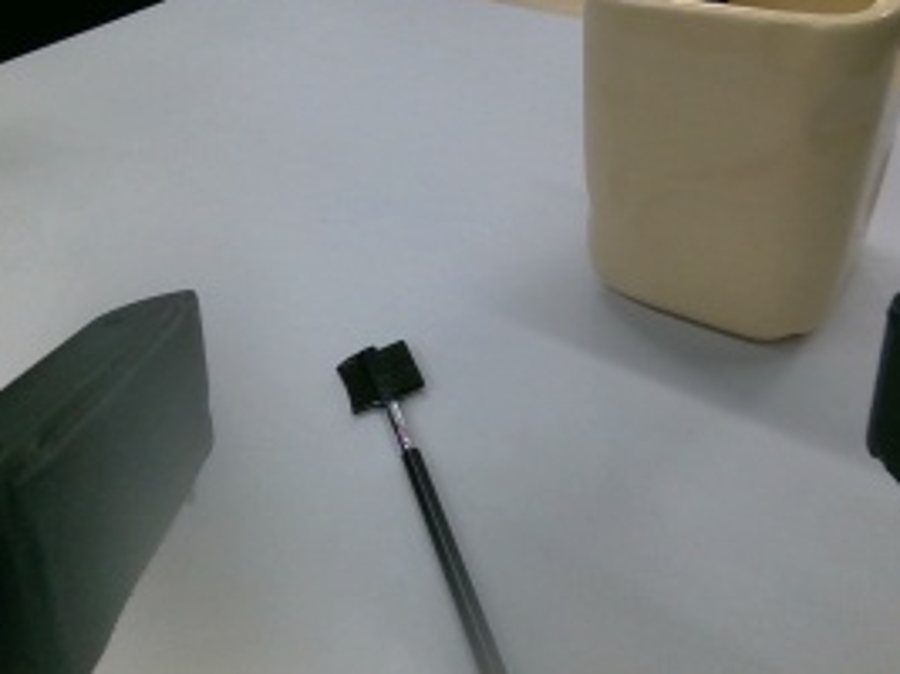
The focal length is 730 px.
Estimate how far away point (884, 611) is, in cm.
17.0
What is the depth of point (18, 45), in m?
0.872
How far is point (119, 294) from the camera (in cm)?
29.8
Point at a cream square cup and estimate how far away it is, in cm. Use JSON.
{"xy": [746, 92], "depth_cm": 18.4}
